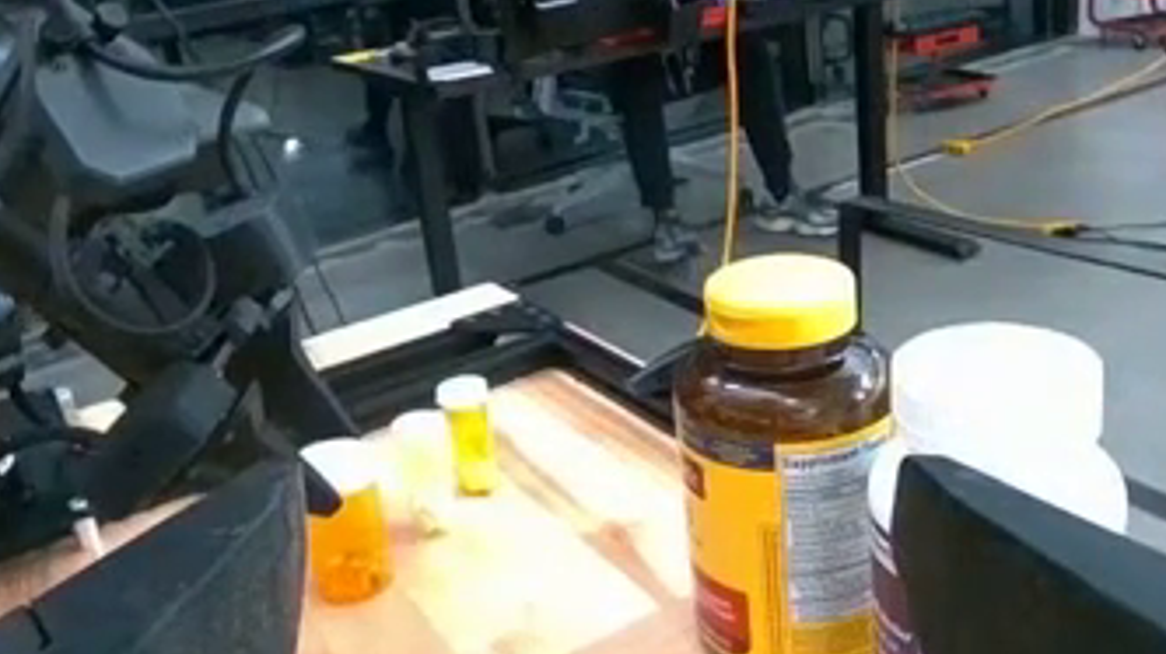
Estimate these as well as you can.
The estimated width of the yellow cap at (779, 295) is 4.4 centimeters.
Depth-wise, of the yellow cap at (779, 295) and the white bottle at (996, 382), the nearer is the white bottle.
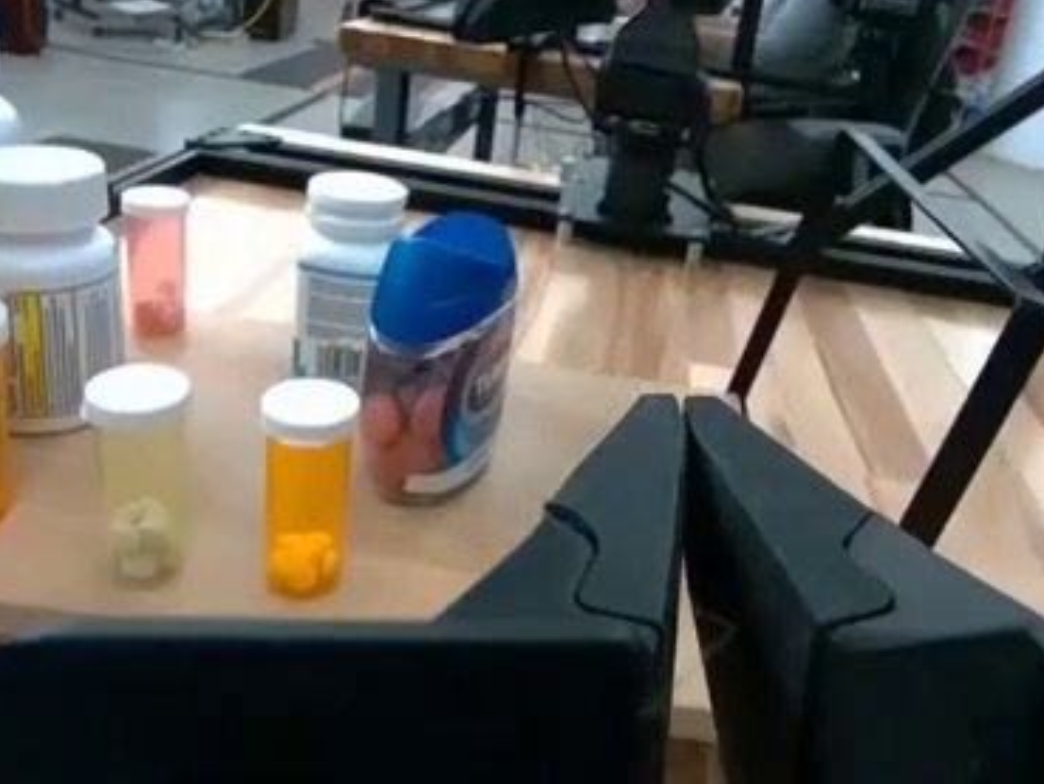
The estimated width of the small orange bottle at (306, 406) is 2.2 centimeters.
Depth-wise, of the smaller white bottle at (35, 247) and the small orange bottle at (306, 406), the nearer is the small orange bottle.
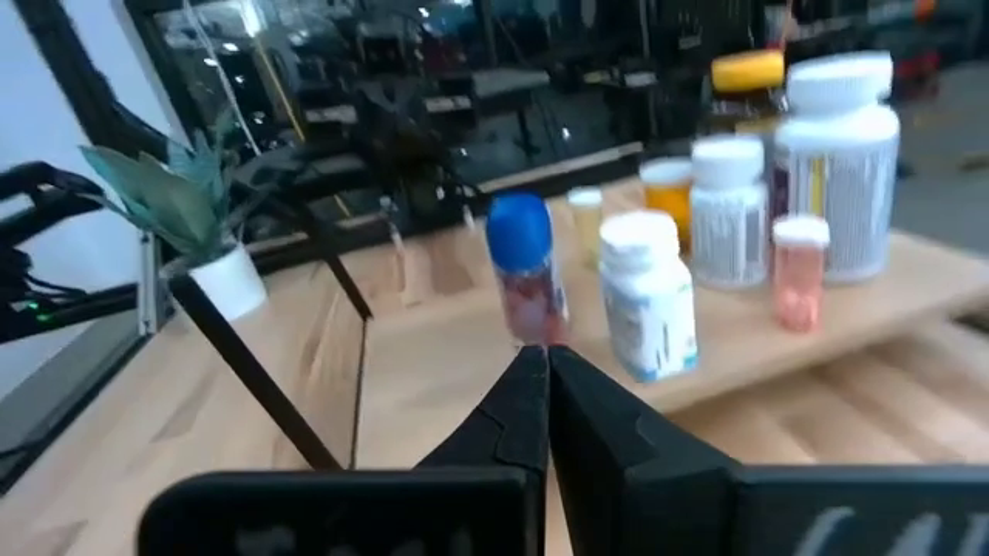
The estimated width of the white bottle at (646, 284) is 4.4 centimeters.
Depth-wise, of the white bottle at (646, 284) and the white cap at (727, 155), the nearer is the white bottle.
